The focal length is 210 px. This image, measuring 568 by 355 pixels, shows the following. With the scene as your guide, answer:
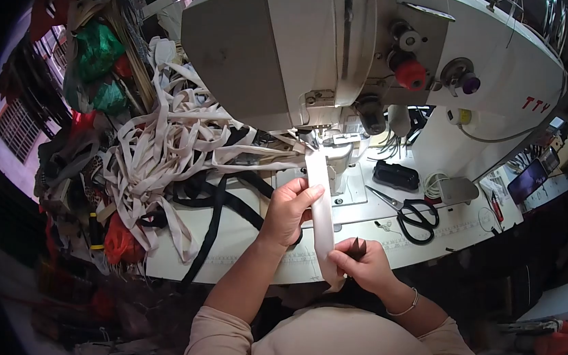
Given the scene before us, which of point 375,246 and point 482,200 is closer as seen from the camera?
point 375,246

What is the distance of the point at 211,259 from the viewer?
0.434 meters

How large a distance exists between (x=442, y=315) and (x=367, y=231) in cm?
25.1

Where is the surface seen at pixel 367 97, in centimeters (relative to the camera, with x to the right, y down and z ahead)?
(7.1, -6.9, 16.2)

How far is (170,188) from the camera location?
53.2 centimetres

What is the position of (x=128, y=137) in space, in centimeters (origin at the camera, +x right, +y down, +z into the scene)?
(-52.5, -13.5, 55.5)

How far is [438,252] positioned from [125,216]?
2.659ft

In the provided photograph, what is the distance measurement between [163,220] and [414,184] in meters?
0.642

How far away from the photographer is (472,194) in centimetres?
31.1

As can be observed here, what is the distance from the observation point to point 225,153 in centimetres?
51.6

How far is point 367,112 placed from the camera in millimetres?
163

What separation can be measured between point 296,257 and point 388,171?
28.4 centimetres

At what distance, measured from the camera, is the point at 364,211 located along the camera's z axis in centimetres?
42.9

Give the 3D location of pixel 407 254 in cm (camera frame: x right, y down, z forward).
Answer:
(25.9, 16.4, 36.9)

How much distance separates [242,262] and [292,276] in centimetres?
14.0

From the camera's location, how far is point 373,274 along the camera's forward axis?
251 millimetres

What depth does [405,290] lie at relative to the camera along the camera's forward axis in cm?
25.2

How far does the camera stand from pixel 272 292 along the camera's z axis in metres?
0.511

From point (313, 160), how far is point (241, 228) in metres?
0.257
